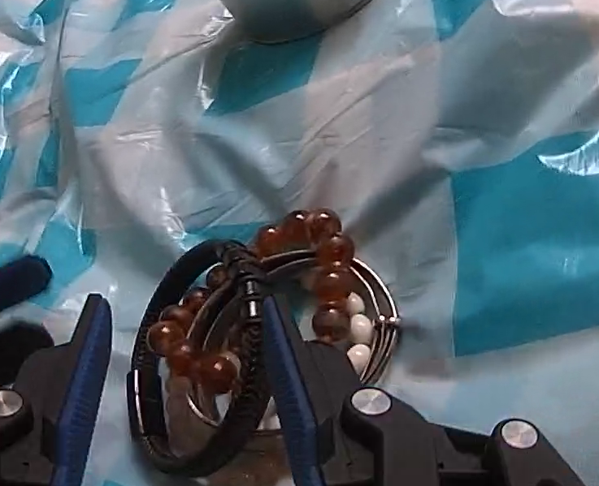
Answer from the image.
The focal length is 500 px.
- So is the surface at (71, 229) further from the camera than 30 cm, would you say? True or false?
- False
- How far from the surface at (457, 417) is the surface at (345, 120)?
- Approx. 11 cm
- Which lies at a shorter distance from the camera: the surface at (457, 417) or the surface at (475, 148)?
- The surface at (457, 417)
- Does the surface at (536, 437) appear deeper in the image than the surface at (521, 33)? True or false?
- False
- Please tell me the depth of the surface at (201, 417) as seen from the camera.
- Approx. 15 cm
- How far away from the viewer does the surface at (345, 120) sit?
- Approx. 18 cm
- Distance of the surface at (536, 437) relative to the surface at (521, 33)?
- Approx. 12 cm
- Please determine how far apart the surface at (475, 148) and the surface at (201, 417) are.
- Approx. 12 cm
